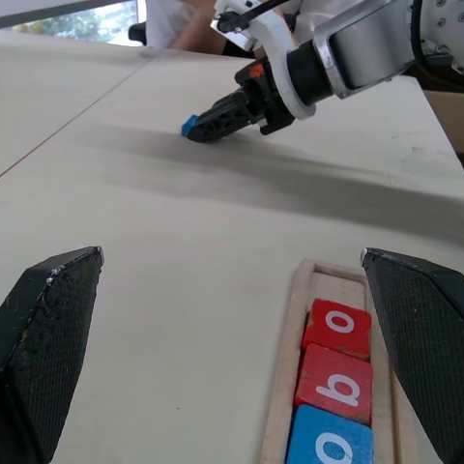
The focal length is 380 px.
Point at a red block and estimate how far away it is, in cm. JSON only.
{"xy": [334, 384], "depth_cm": 17.2}
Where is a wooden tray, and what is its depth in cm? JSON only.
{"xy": [324, 280], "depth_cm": 23.2}
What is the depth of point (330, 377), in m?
0.175
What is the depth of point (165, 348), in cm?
19.2
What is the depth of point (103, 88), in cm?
47.6
